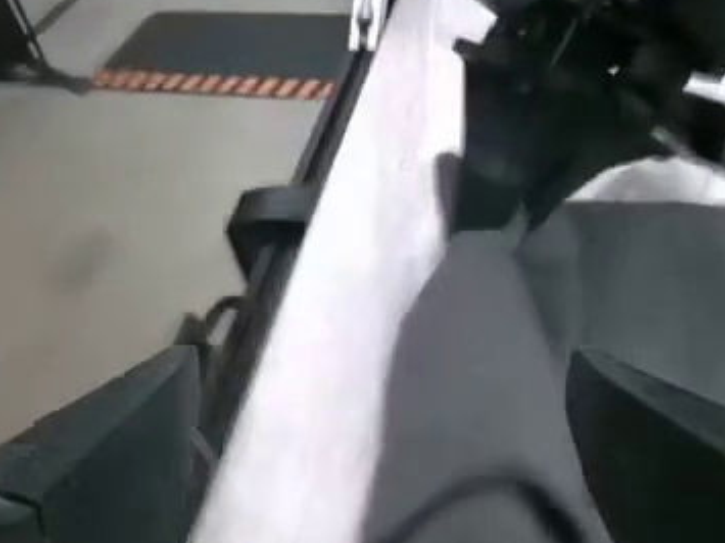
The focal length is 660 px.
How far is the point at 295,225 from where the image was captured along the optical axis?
0.31 meters

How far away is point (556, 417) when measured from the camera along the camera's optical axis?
23.4cm

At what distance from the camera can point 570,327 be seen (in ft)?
0.85

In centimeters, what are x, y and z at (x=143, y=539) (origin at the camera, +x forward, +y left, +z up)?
(8.2, 2.8, -3.4)

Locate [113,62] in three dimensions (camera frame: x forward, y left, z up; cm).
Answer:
(203.7, 79.5, 66.5)

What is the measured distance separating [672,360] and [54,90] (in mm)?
2124

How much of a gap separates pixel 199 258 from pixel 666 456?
1420 millimetres

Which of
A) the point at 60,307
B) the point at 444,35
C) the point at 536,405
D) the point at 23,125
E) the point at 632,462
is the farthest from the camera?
the point at 23,125

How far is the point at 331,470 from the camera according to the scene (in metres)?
0.23

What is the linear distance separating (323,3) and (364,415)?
7.121 feet

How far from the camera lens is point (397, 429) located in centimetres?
23.3

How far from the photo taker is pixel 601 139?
0.24m

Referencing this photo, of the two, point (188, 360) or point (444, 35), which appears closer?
point (188, 360)

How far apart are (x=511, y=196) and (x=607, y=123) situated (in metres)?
0.04

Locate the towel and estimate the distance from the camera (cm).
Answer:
(487,407), 23.7 cm

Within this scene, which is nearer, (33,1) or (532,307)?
(532,307)

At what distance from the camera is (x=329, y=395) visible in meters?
0.24

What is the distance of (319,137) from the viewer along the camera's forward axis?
0.36 metres
